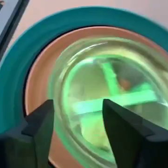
the salmon plate near (36, 79) lateral displacement (cm; positive means right) = -3.7
